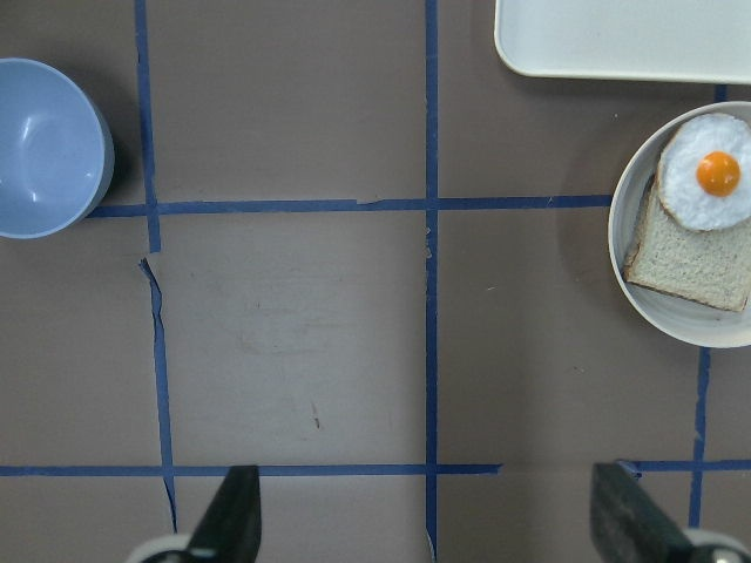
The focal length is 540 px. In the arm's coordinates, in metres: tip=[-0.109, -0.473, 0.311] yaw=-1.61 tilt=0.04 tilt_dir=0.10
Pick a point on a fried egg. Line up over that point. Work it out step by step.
Fried egg: at (705, 163)
Where the gripper would land: (397, 322)
Offset right in the picture ~ 0.243 m
Offset up in the picture ~ 0.127 m
Picture right, in the arm's axes = (cos(yaw), sin(yaw)) = (cos(-1.61), sin(-1.61)) = (-0.039, -0.999)
Picture up, in the arm's axes = (-sin(yaw), cos(yaw)) = (0.999, -0.039)
Move = offset right * picture right + offset up * picture up = 0.243 * (-0.039, -0.999) + 0.127 * (0.999, -0.039) = (0.117, -0.248) m
Target = tip + move = (-0.109, -0.473) + (0.117, -0.248) = (0.008, -0.721) m
Distance to move = sqrt(0.117**2 + (-0.248)**2) = 0.274 m
Lined up before the move (within 0.02 m)? 0.274 >= 0.02, so no
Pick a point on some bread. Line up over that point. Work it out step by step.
Bread: at (702, 266)
Where the gripper would land: (397, 322)
Offset right in the picture ~ 0.250 m
Offset up in the picture ~ 0.044 m
Picture right, in the arm's axes = (cos(yaw), sin(yaw)) = (cos(-1.61), sin(-1.61)) = (-0.039, -0.999)
Picture up, in the arm's axes = (-sin(yaw), cos(yaw)) = (0.999, -0.039)
Move = offset right * picture right + offset up * picture up = 0.250 * (-0.039, -0.999) + 0.044 * (0.999, -0.039) = (0.034, -0.251) m
Target = tip + move = (-0.109, -0.473) + (0.034, -0.251) = (-0.075, -0.724) m
Distance to move = sqrt(0.034**2 + (-0.251)**2) = 0.253 m
Lined up before the move (within 0.02 m)? 0.253 >= 0.02, so no
